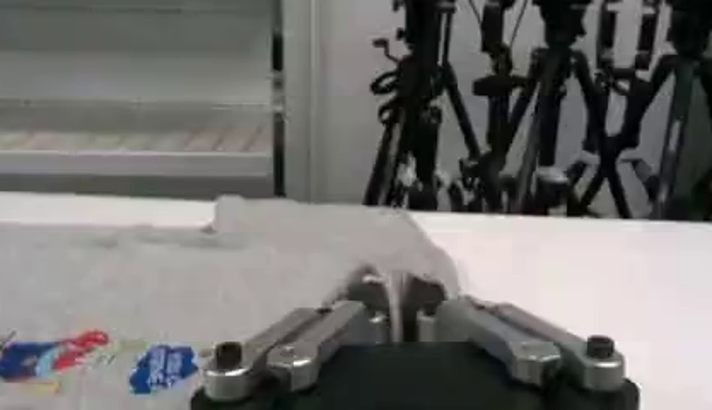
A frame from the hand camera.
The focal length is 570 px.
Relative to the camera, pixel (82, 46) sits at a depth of 126 centimeters.
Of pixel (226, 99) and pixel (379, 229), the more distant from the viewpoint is pixel (226, 99).
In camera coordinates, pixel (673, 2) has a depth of 106 centimeters.
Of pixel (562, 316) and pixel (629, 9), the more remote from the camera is pixel (629, 9).
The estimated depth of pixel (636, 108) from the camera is 118 centimeters.
